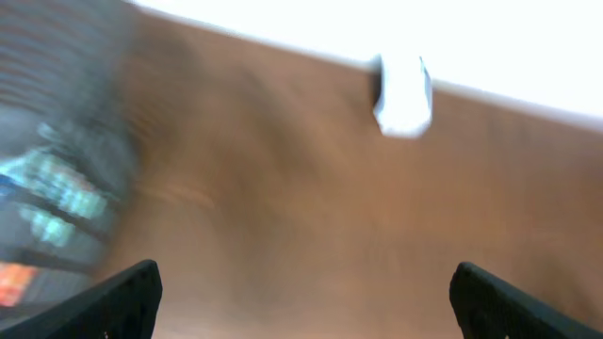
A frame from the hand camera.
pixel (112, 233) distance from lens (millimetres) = 414
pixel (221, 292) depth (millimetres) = 420
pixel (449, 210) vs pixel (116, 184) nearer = pixel (116, 184)
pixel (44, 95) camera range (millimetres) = 441
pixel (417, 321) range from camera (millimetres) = 469
